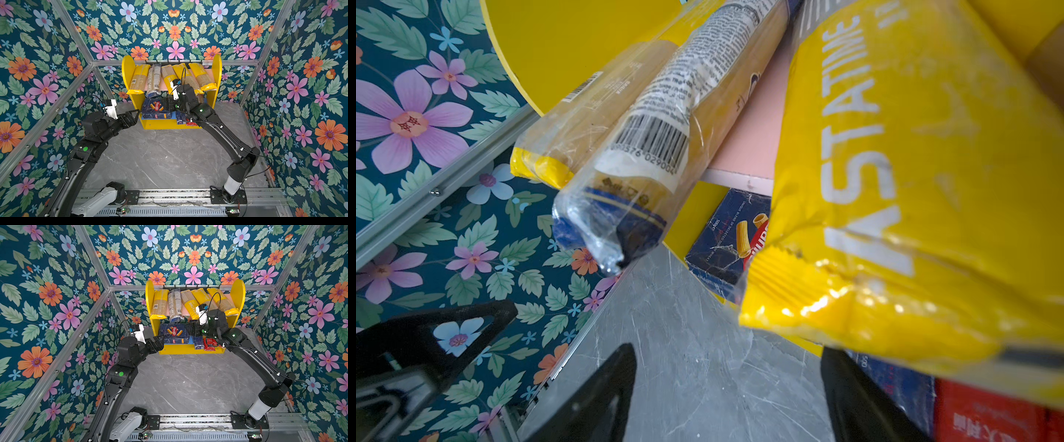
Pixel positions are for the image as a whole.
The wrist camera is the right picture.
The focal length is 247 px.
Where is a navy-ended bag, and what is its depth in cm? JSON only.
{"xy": [624, 199], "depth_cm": 9.7}
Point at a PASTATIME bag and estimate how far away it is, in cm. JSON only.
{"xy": [911, 192], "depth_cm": 5.1}
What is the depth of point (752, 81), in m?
0.148
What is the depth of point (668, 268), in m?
0.639
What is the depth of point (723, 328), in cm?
49.9
